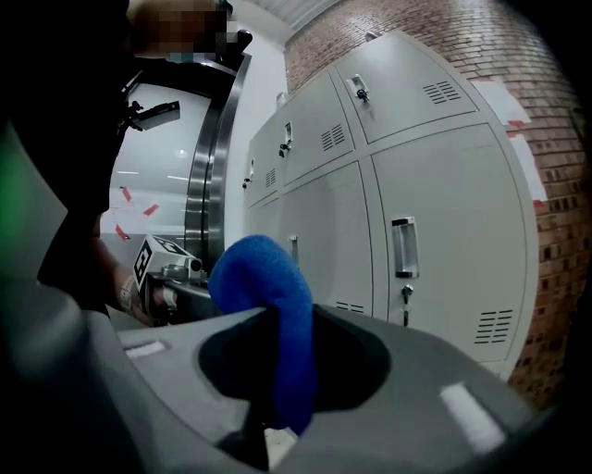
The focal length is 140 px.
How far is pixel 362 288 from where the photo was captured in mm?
269

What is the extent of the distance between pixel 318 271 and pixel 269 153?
1.746 feet

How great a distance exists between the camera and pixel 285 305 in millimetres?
92

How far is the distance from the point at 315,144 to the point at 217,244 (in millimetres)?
579

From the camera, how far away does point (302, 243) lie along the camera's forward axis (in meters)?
0.396

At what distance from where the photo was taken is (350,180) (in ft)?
0.972

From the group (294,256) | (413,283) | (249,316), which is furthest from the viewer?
(294,256)

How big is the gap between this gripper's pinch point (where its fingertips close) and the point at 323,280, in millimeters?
253

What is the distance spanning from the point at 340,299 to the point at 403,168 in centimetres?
30.8

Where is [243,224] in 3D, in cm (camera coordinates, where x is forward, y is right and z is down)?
(70.6, -27.9, -6.2)

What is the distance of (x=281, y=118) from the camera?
0.510 meters

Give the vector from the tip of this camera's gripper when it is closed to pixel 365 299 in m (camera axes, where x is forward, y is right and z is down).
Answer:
(0.154, 0.151, 0.079)

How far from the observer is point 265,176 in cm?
56.7

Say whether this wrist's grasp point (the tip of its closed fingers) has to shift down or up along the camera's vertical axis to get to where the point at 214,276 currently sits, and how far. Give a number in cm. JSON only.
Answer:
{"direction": "up", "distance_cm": 1.9}

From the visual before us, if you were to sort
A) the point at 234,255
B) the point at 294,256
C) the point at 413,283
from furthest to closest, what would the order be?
1. the point at 294,256
2. the point at 413,283
3. the point at 234,255

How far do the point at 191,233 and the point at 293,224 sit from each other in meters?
0.642

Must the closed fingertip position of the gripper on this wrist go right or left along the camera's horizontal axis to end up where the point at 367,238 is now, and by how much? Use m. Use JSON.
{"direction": "right", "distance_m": 0.151}

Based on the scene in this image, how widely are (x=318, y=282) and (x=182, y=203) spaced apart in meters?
0.853

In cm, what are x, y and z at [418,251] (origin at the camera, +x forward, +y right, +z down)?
(19.7, 21.1, 2.6)

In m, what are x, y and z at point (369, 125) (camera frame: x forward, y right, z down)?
(0.254, 0.170, -0.259)

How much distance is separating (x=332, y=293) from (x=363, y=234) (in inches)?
6.29

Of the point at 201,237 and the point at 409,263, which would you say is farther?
the point at 201,237

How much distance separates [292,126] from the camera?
454 mm

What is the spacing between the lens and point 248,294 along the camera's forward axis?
10.1 cm

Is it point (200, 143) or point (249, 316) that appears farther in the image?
point (200, 143)

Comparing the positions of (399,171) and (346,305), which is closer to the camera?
(399,171)

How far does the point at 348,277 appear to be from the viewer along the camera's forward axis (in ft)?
0.963
